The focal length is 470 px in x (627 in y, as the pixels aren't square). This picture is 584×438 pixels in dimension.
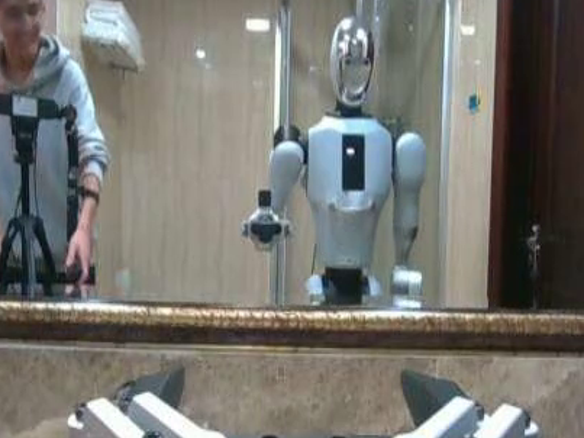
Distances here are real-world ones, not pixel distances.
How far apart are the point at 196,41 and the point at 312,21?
0.76 metres

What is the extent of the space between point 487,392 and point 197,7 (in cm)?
289.3

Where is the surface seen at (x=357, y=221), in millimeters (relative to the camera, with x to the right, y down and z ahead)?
(116, 4, 855)

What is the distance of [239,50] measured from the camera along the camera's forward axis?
307.2 centimetres

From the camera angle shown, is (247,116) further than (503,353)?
Yes

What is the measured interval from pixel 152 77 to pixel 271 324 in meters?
2.78

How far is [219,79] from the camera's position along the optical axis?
3061mm

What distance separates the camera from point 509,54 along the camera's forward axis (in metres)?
1.89

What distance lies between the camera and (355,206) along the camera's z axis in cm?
85.3

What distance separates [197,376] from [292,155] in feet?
1.46

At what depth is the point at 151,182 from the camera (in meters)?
3.00

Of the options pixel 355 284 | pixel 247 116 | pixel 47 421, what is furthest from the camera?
pixel 247 116

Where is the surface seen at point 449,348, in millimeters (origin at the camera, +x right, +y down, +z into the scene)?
(174, 108, 533)

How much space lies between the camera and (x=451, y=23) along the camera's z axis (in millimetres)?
2525

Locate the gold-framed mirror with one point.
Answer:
(235, 327)

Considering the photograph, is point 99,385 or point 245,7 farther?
point 245,7

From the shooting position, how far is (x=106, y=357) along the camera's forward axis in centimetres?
48.7

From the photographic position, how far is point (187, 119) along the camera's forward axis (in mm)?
3042
